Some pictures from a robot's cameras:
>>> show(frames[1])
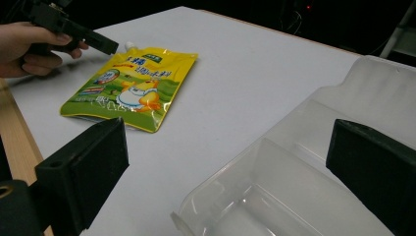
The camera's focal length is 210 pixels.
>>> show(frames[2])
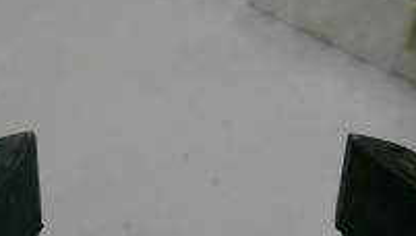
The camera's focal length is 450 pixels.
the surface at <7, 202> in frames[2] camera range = 78 millimeters.
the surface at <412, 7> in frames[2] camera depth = 280 millimeters.
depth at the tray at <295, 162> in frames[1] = 149 millimeters.
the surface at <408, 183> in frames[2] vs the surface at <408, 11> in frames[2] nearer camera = The surface at <408, 183> in frames[2].
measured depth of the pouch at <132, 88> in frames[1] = 297 millimeters.
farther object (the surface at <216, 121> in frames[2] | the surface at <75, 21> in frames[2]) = The surface at <75, 21> in frames[2].
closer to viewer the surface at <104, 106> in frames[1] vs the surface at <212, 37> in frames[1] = The surface at <104, 106> in frames[1].
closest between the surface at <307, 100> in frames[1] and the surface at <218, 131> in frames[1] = The surface at <307, 100> in frames[1].
